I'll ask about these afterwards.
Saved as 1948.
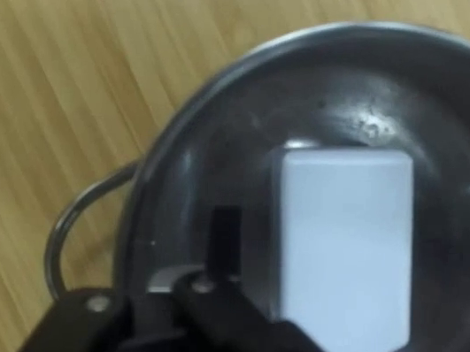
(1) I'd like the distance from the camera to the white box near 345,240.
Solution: About 16.1 cm
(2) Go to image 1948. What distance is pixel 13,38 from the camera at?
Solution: About 19.6 cm
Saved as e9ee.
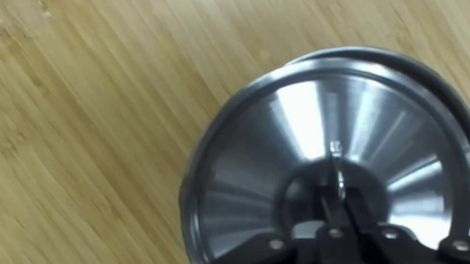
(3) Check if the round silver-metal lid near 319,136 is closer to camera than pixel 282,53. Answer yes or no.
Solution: Yes
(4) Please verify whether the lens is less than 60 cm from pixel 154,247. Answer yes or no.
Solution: Yes
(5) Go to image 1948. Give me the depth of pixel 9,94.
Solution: About 19.8 cm
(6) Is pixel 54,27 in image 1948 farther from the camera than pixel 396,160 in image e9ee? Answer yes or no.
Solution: Yes
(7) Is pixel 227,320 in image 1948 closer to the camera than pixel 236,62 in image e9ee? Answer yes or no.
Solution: Yes
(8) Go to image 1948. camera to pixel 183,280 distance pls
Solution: About 12.2 cm
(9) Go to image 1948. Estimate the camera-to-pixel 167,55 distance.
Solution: About 19.8 cm
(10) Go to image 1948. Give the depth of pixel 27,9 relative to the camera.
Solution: About 19.5 cm
